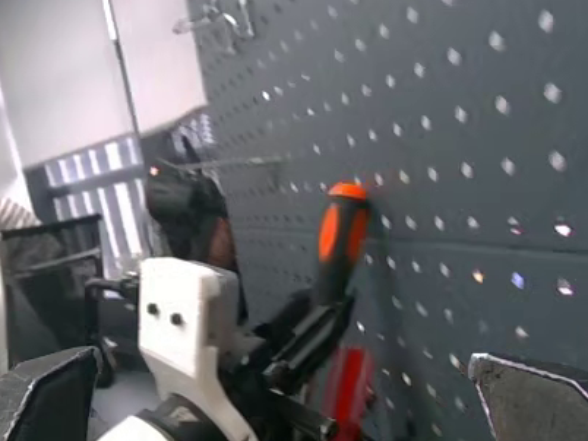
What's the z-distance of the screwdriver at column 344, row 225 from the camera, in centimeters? Depth: 36.9 cm.
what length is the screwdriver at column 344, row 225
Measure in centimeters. Probably 8.0 cm.
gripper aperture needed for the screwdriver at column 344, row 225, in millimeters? My estimate is 28 mm.
